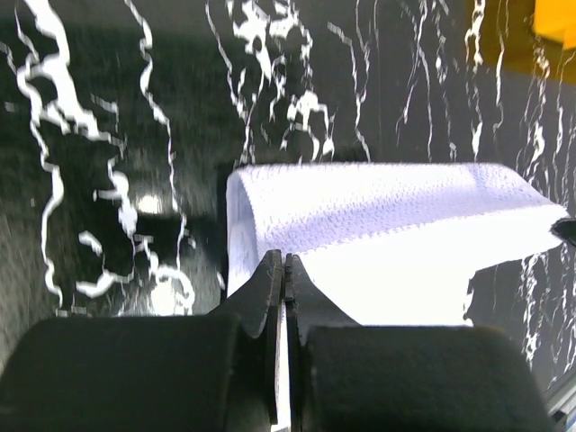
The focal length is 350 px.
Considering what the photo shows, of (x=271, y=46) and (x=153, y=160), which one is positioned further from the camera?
(x=271, y=46)

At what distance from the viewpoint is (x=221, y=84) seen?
0.610 feet

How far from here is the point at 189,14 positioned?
0.17 metres

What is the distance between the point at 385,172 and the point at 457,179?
0.07 m

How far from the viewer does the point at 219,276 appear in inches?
7.80

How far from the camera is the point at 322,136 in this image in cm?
22.5

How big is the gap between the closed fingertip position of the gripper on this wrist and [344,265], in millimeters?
45

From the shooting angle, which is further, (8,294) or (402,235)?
(402,235)

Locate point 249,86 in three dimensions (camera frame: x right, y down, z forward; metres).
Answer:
(-0.022, -0.074, 0.194)

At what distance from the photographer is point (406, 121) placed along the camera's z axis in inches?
10.48

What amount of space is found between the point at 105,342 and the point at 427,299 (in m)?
0.30

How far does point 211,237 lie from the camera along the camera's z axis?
193mm

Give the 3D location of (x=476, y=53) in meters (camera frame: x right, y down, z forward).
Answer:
(0.164, -0.146, 0.305)

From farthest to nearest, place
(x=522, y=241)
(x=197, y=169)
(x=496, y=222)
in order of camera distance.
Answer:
(x=522, y=241) > (x=496, y=222) > (x=197, y=169)

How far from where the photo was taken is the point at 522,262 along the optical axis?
0.40 metres

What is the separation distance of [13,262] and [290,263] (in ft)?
0.39

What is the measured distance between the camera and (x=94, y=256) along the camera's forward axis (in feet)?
0.53

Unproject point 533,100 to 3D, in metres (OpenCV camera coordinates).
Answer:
(0.260, -0.127, 0.369)

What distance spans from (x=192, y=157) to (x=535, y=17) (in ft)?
1.25

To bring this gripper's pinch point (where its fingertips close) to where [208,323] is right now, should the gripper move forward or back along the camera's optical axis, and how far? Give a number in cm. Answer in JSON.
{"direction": "back", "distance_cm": 11.5}

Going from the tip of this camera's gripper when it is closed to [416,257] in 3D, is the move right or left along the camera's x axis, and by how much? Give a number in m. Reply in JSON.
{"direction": "right", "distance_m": 0.077}

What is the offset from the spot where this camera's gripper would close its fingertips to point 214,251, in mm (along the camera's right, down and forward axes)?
(-40, -1, 46)

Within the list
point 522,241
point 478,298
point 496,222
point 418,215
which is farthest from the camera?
point 478,298

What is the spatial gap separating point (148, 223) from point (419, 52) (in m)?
0.23

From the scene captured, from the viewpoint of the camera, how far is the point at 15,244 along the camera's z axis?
146 millimetres

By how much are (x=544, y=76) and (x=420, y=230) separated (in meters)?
0.31
